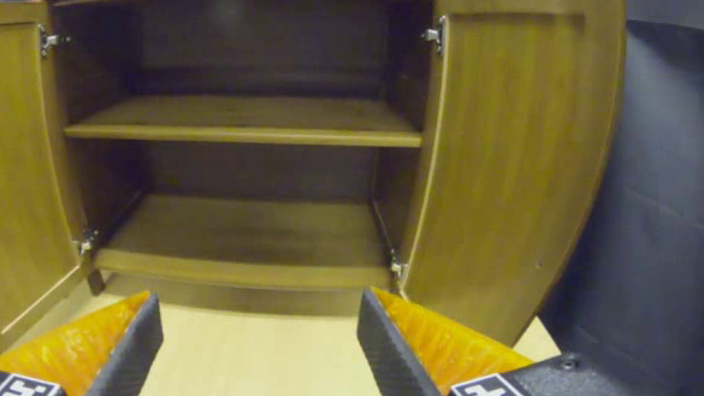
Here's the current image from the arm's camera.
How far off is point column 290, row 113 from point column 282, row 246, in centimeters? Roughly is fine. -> 30 centimeters
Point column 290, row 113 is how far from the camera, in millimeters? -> 593 millimeters
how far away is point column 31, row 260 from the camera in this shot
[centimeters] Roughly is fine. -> 42 centimeters
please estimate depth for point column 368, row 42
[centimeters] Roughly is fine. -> 76 centimeters
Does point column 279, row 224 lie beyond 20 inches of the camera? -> Yes
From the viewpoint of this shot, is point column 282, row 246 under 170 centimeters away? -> Yes
